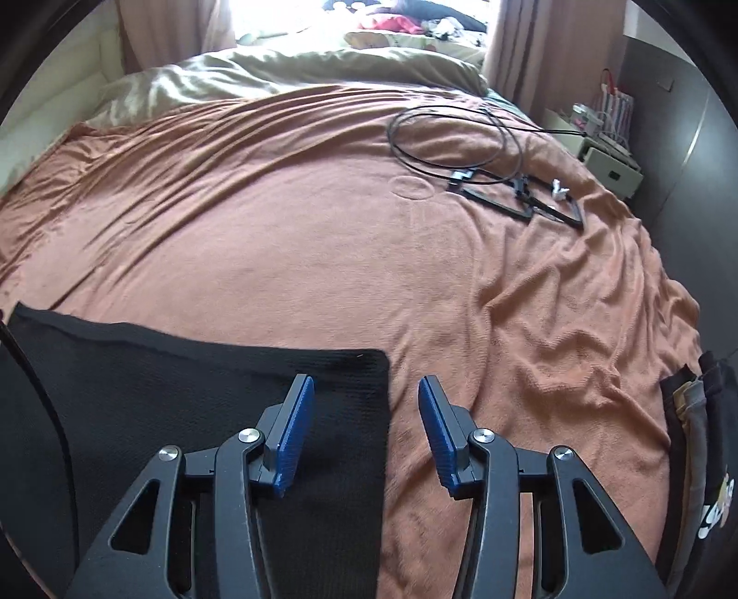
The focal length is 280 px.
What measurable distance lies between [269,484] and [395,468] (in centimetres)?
10.9

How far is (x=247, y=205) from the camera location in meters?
0.310

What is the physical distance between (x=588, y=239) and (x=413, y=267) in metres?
0.264

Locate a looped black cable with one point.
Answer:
[461,138]

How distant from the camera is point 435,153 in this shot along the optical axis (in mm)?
383

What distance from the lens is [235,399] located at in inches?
6.75

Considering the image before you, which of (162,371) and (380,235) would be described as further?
(380,235)

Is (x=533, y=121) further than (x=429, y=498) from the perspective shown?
Yes

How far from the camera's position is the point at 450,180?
350 millimetres

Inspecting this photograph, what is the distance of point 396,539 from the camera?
12.9 centimetres

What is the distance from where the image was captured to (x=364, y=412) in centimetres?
17.2

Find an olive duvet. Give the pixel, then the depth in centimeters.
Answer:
(295, 69), 62.7 centimeters

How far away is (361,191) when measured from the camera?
1.078 feet

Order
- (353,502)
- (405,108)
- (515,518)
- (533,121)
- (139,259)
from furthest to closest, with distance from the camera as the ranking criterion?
(533,121) → (405,108) → (139,259) → (353,502) → (515,518)

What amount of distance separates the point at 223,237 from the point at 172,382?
0.553ft

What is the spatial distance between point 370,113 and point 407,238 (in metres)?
0.307

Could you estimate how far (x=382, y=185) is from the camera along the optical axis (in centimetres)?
33.9

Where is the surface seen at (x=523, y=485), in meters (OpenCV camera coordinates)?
(0.045, 0.050, 0.066)

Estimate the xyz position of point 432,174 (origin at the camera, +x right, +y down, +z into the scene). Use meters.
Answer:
(0.086, -0.190, 0.356)
